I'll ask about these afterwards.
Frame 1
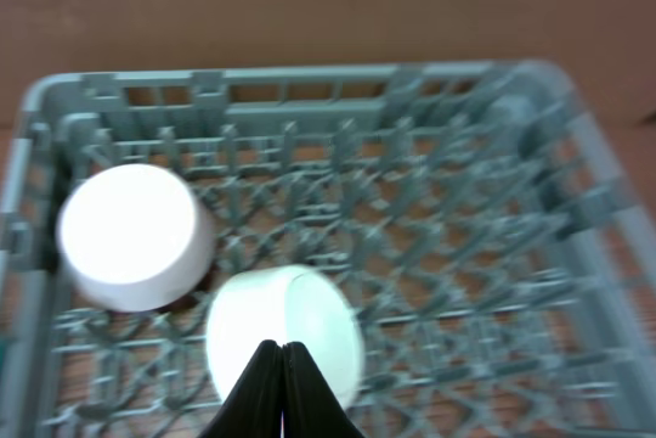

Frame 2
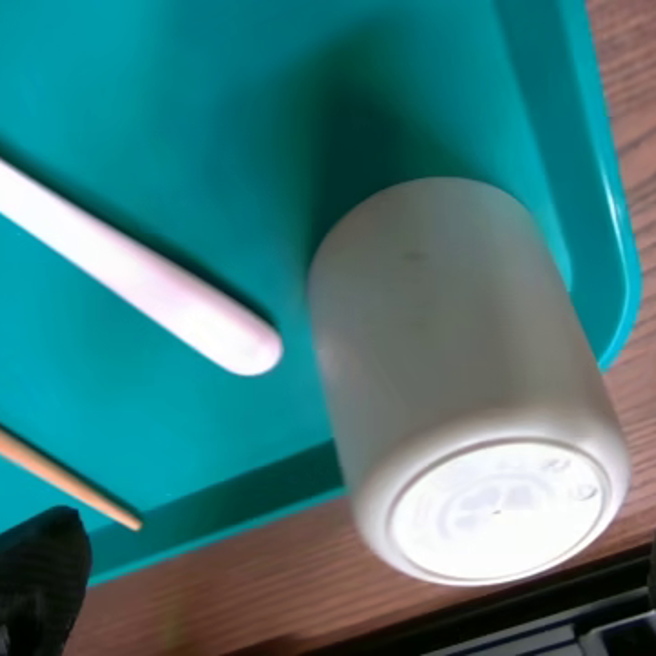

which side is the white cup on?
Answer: right
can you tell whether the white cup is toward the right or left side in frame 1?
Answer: left
